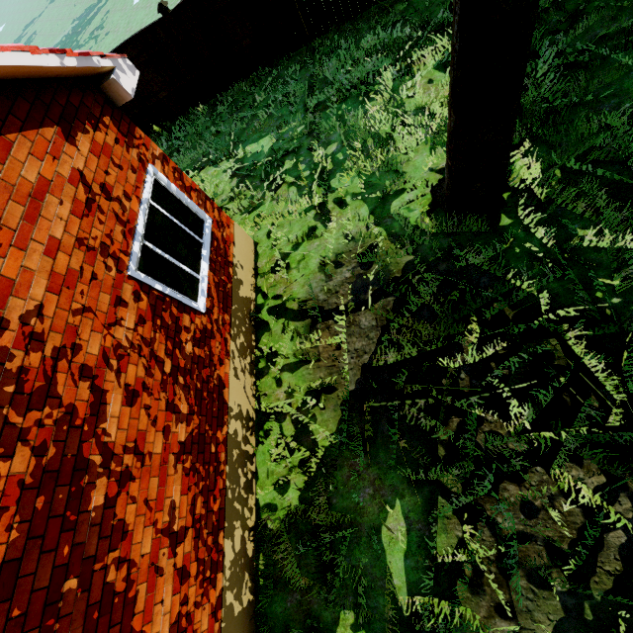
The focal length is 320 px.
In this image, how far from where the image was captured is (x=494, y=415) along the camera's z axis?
4.38m

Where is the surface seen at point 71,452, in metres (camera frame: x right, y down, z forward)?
(-2.33, 1.29, 3.01)

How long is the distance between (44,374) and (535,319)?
598 centimetres

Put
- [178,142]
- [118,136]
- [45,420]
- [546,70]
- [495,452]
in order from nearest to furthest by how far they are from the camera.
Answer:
[45,420] → [495,452] → [118,136] → [546,70] → [178,142]

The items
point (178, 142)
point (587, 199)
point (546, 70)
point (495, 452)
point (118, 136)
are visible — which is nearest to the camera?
point (495, 452)

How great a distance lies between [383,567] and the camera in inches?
168

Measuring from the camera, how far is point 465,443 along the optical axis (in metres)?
4.39

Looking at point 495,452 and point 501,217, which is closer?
point 495,452

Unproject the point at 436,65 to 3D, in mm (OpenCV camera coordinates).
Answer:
(2728, -5691, 7184)

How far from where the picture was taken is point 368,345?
17.9 ft

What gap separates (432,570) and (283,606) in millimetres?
2248

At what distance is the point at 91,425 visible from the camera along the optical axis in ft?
10.6

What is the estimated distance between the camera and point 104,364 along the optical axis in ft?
11.5

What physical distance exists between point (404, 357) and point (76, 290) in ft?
14.7

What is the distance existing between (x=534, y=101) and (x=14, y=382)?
343 inches

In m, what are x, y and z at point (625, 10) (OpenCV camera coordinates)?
(5.62, -5.57, 5.76)

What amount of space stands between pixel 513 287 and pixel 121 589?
20.1 feet

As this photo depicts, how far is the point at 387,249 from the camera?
6.00 metres

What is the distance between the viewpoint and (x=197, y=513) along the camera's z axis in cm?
417

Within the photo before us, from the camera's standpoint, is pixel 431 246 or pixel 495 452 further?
pixel 431 246

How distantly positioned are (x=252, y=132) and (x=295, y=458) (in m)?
8.64

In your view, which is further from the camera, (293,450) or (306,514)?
(293,450)

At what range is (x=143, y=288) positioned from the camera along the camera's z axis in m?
4.24
